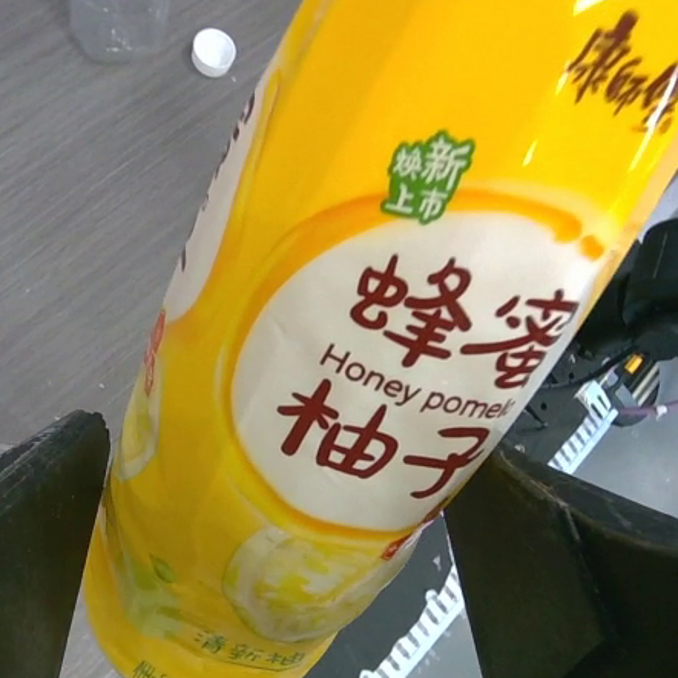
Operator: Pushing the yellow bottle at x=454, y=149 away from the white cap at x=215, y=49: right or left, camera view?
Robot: Right
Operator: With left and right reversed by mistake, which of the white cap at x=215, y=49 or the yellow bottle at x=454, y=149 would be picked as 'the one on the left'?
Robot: The yellow bottle
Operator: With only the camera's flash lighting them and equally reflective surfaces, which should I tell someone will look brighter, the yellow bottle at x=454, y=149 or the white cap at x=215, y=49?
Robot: The yellow bottle
